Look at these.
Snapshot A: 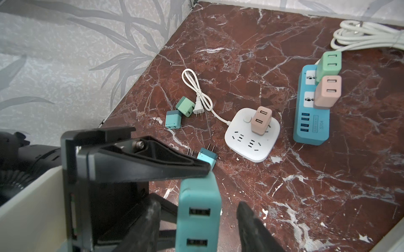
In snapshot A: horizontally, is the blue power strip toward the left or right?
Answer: right
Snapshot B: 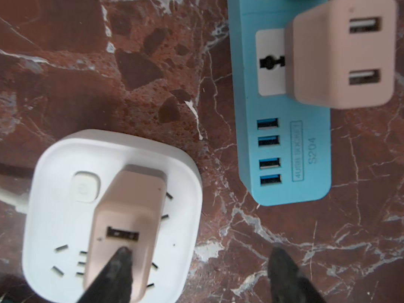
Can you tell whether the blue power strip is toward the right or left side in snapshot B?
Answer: right
